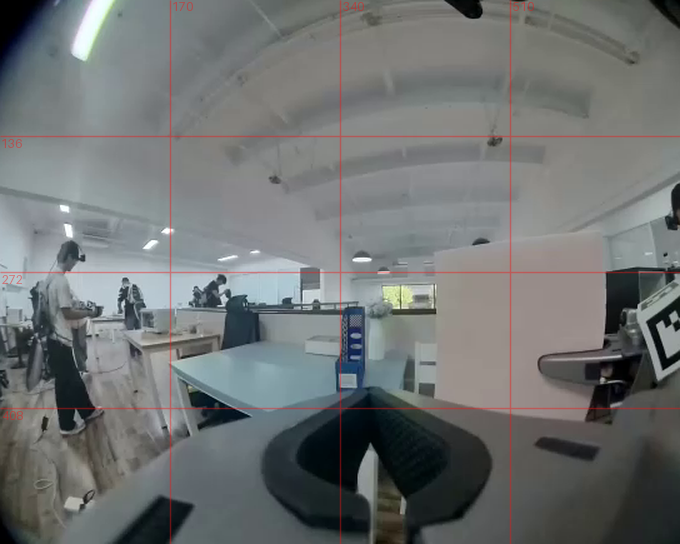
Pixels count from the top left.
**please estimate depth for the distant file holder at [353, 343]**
0.83 meters

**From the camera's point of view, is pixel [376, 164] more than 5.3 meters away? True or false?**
false

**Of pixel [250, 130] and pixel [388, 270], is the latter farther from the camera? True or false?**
true

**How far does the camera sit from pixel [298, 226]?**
5.00 meters

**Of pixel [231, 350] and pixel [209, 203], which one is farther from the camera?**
pixel [209, 203]

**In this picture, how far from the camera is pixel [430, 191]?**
3.92 meters

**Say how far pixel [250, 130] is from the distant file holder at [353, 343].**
3.34 meters

